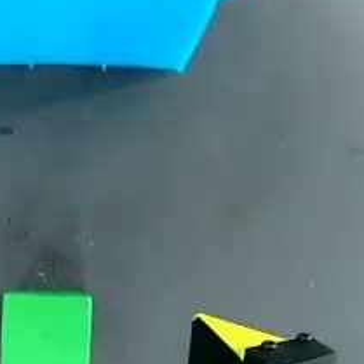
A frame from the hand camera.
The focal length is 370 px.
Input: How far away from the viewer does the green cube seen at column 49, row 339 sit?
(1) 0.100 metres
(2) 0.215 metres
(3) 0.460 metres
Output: (1)
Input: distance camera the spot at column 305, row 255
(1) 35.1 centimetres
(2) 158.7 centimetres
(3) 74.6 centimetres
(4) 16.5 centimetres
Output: (4)
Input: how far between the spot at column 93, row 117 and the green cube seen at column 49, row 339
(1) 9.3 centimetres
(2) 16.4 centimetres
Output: (1)
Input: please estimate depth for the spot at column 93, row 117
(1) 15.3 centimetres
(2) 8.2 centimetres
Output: (1)
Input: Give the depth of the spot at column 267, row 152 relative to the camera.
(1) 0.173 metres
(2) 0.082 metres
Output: (1)
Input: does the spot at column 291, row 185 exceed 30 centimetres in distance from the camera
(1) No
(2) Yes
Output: (1)
